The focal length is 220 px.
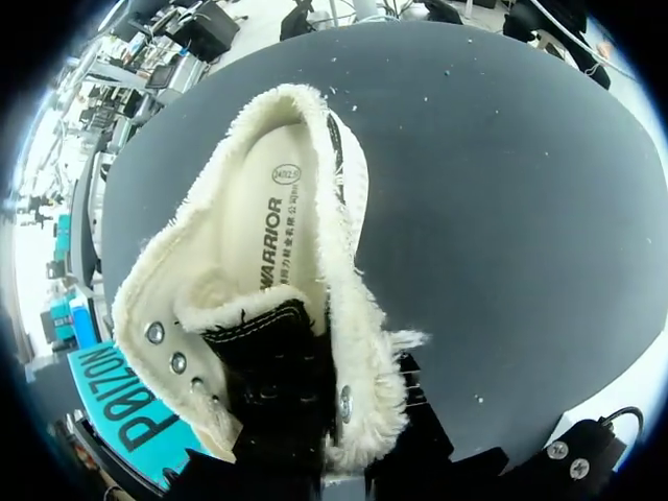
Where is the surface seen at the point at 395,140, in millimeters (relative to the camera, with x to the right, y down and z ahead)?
(34, -71, 119)

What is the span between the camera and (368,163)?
12.3cm

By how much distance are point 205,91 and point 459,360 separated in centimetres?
33.1

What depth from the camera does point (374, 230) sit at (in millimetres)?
125

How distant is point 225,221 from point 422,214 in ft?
0.36

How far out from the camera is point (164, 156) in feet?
0.54

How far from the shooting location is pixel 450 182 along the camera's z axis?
0.373 ft

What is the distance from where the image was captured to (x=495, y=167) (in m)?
0.11

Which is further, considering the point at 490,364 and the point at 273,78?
the point at 273,78

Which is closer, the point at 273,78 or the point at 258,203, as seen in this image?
the point at 258,203

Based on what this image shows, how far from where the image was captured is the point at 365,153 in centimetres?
12.3

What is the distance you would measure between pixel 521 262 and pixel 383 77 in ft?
0.51

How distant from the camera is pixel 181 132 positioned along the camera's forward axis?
15.8cm

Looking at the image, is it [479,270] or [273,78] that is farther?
[273,78]

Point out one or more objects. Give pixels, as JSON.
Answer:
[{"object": "black tongue", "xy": [273, 365]}, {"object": "insole", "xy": [277, 231]}]

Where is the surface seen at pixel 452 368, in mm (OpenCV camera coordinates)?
(74, 74, 119)

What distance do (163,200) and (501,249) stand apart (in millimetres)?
287

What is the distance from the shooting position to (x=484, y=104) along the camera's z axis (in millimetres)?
103
